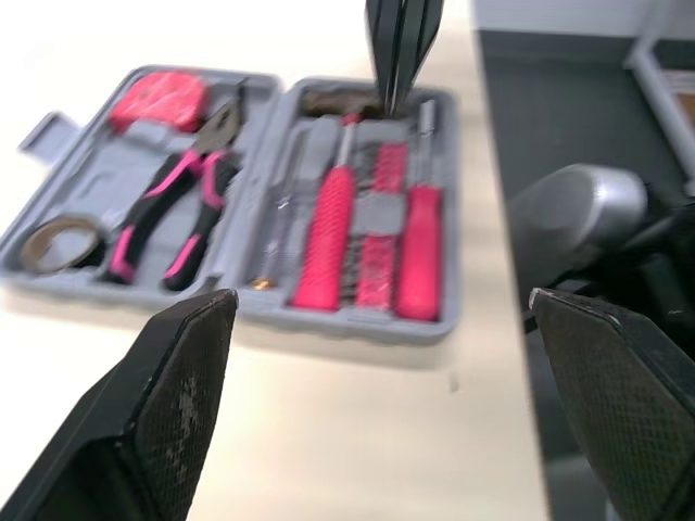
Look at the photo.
- closer one? the surface at (489, 155) / the surface at (242, 290)
Options: the surface at (489, 155) | the surface at (242, 290)
- the surface at (242, 290)
- From the surface at (444, 126), how far is the surface at (411, 156)?
Options: 3.7 cm | 2.6 cm
- 3.7 cm
- is the surface at (411, 156) more distant from the lens than the surface at (402, 384)
Options: No | Yes
- Yes
- From the camera, how far is the surface at (427, 402)?
Options: 19.7 cm | 10.4 cm | 37.1 cm | 5.5 cm
- 19.7 cm
- Say the depth of the surface at (122, 198).
Options: 39.3 cm | 16.7 cm | 25.6 cm | 10.9 cm
- 25.6 cm
- Measure the straight-line distance from the surface at (402, 384) to the surface at (427, 402).
- 1.4 cm
- From the camera, how far is the surface at (444, 126)?
Options: 56.0 cm | 29.3 cm
- 29.3 cm
